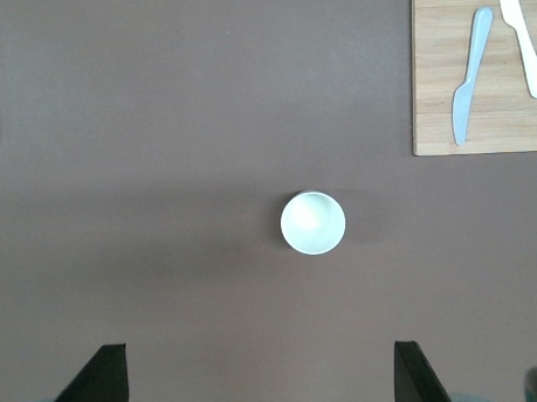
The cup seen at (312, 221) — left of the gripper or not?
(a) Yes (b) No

(b)

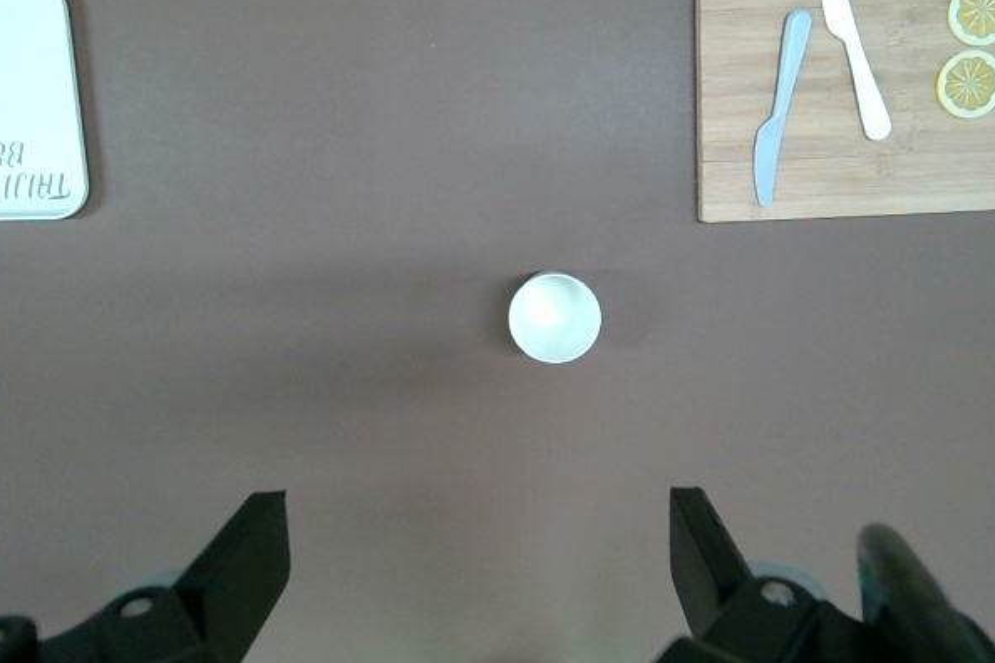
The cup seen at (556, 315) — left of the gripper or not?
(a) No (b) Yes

(a)

